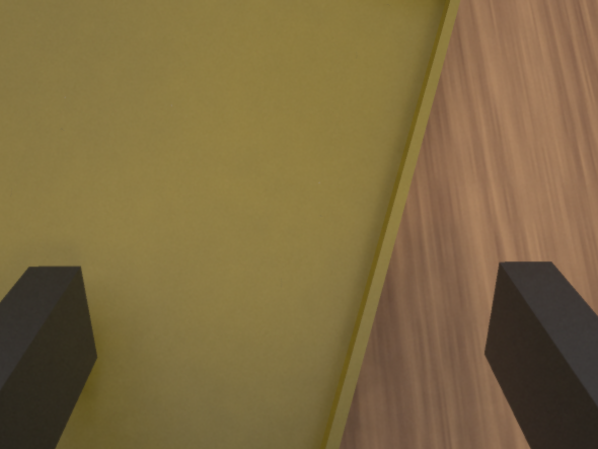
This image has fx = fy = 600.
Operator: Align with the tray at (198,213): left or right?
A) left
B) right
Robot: A
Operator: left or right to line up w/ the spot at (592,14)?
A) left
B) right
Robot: B
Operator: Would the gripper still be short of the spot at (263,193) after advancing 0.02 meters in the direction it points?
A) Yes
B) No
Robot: A
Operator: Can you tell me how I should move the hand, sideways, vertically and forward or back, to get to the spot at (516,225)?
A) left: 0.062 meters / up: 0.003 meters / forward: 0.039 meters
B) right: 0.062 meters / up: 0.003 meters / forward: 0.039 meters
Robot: B
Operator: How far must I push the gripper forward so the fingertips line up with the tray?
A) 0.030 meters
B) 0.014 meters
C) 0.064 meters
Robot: A
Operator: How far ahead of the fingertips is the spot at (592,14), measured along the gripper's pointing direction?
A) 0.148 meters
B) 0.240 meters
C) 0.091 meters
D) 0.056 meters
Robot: C
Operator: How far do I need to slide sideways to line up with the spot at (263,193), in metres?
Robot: left: 0.007 meters
